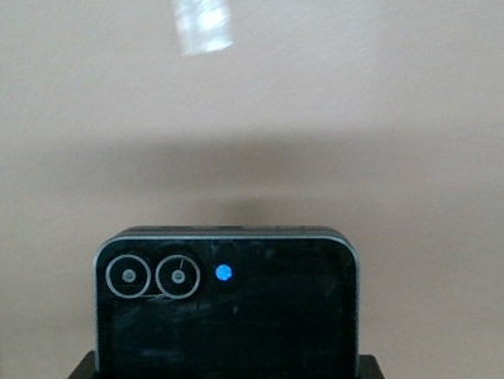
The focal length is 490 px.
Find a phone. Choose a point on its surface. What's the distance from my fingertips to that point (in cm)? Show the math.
Where the fingertips would meet: pixel (231, 371), depth ≈ 16.4 cm
Phone: pixel (228, 358), depth ≈ 13.2 cm
Forward = object depth - fingertip depth = 13.2 - 16.4 = -3.2 cm
Right of the fingertips ≈ 0.1 cm
Down from the fingertips ≈ -1.6 cm
Distance = √(forward² + right² + down²) = √((-3.2)² + 0.1² + (-1.6)²) = 3.6 cm
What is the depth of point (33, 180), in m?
0.27
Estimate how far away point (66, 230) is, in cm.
27.8
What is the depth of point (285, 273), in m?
0.13
